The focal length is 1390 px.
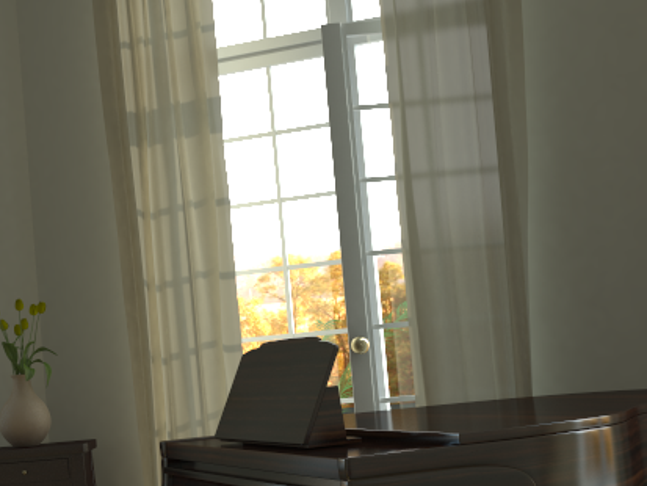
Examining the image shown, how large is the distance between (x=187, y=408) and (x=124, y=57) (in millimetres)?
1459

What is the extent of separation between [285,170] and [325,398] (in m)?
2.56

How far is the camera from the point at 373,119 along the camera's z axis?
5.54m

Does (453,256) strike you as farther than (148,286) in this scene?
No

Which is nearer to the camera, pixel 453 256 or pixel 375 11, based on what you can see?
pixel 453 256

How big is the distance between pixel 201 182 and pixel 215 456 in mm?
1859

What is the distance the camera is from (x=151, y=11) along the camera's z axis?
5626mm

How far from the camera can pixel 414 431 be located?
132 inches

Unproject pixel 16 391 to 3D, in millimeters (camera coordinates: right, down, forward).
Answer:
(-1252, 603, 5596)

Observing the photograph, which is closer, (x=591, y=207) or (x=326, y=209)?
(x=591, y=207)

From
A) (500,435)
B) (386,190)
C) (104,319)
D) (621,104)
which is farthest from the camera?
(104,319)

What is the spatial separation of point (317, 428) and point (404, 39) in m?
2.13

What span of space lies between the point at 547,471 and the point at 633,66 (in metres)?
2.26

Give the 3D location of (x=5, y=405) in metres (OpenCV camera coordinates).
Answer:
(-1.29, 0.66, 5.58)

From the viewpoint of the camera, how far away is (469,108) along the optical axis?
5152 millimetres

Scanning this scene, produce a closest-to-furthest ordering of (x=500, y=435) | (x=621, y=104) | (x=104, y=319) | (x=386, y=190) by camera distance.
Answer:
1. (x=500, y=435)
2. (x=621, y=104)
3. (x=386, y=190)
4. (x=104, y=319)

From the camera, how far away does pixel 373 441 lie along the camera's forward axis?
3.57 m

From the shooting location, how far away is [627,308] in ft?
16.6

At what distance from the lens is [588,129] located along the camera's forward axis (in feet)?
16.9

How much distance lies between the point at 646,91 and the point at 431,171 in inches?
32.0

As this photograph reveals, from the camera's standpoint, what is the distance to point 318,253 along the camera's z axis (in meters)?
5.86

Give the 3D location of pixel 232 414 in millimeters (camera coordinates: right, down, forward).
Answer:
(-264, 498, 4016)

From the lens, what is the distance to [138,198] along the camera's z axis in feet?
18.5
